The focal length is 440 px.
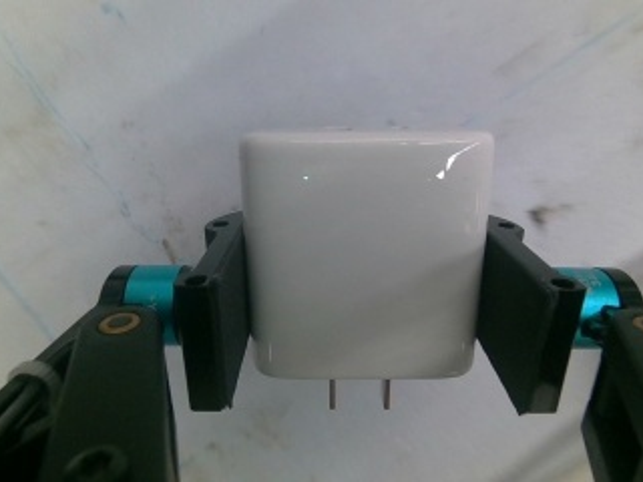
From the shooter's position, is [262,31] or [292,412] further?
[292,412]

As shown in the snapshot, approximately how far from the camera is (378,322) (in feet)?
0.31

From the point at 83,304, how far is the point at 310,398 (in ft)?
0.29

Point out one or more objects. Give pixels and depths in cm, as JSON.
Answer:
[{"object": "glossy white plug adapter", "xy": [362, 258], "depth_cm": 9.0}]

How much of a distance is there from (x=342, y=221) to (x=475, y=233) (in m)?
0.03

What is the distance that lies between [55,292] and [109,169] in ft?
0.16

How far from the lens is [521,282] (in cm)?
8.0

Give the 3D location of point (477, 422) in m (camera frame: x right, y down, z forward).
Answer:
(0.057, 0.067, 0.160)

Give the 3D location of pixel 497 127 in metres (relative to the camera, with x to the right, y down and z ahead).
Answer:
(0.056, -0.037, 0.140)

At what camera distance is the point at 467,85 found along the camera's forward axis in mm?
138

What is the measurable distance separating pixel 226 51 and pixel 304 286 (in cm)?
8.6

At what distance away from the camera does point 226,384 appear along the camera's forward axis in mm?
80

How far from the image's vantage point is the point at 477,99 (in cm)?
13.8

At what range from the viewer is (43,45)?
137mm

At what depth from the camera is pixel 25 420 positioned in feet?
0.20

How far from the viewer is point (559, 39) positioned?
0.442ft

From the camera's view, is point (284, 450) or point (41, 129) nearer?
point (41, 129)
